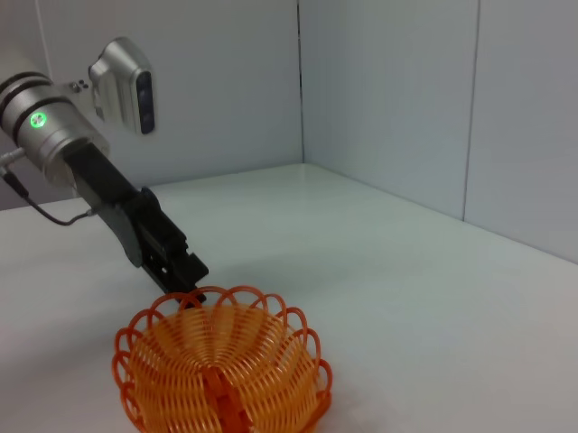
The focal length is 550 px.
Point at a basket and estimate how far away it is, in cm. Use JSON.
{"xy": [223, 367], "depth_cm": 37.7}
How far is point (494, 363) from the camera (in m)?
0.39
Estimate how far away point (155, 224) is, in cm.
40.0
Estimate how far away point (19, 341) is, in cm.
43.9
